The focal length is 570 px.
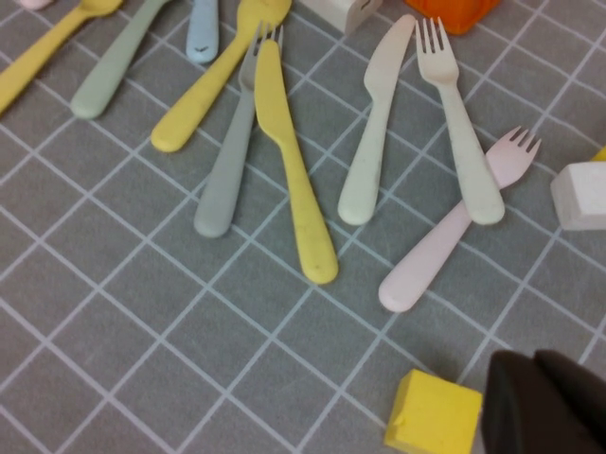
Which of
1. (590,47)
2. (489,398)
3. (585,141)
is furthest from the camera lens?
(590,47)

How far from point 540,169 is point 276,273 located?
18.1 cm

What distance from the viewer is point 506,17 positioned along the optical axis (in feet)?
1.369

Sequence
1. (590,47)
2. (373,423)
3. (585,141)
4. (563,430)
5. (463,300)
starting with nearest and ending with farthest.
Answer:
(563,430), (373,423), (463,300), (585,141), (590,47)

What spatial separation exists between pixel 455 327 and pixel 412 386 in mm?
62

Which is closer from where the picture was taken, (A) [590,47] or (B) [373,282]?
(B) [373,282]

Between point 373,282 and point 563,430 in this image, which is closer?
point 563,430

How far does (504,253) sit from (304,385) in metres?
0.142

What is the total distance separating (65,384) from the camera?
1.004ft

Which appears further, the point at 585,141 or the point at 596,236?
the point at 585,141

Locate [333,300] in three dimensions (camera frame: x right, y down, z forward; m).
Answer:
(0.019, 0.035, 0.328)

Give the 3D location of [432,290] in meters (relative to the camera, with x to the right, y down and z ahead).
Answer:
(0.076, 0.029, 0.332)

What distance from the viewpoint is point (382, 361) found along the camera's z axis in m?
0.315

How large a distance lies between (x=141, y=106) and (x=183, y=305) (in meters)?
0.140

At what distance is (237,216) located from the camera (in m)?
0.348

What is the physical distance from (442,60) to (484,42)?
0.131ft

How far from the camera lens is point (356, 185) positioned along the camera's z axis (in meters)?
0.349

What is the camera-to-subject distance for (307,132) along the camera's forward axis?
0.373 m

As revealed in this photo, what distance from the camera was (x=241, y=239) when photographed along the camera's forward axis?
1.121 feet

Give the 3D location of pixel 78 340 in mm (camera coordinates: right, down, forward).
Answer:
(-122, 55, 315)

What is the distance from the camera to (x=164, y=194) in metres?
0.352

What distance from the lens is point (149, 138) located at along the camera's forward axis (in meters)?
0.367

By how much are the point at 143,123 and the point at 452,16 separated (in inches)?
8.71
